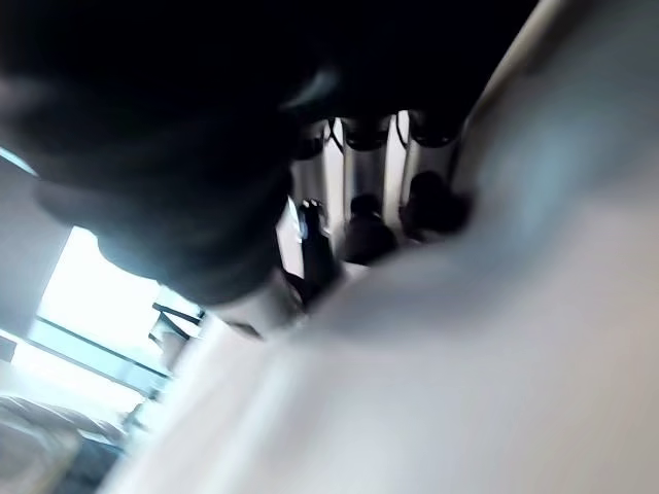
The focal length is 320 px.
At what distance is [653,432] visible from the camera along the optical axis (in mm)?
76

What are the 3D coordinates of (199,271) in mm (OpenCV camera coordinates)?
(-35, 3, 98)

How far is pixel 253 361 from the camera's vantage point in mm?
219

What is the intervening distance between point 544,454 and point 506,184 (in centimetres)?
9.9

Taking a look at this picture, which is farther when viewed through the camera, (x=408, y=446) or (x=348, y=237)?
(x=348, y=237)

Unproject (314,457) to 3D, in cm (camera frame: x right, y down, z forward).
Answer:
(0.0, 8.7, 14.6)

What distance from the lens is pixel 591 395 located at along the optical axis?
89 millimetres

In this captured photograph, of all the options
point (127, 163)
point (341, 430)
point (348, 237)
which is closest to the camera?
point (127, 163)

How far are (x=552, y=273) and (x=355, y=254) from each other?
0.311 feet

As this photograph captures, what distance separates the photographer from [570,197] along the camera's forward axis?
11.5cm

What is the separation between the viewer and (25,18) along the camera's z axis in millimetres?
61

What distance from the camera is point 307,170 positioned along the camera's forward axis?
127 mm

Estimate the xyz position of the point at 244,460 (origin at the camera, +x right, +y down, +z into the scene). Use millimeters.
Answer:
(-38, 108, 178)

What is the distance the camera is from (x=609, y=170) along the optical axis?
4.26 inches

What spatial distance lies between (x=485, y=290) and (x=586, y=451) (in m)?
0.056

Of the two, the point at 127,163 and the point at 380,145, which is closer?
the point at 127,163

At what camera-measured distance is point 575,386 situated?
0.303ft

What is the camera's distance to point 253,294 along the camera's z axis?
0.117 meters

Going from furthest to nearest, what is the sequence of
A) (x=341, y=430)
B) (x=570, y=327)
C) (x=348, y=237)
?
1. (x=348, y=237)
2. (x=341, y=430)
3. (x=570, y=327)

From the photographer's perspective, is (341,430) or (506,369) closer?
(506,369)

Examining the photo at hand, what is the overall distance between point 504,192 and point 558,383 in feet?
0.250

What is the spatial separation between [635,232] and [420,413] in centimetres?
9.0

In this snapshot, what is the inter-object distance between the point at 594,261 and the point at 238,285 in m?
0.113
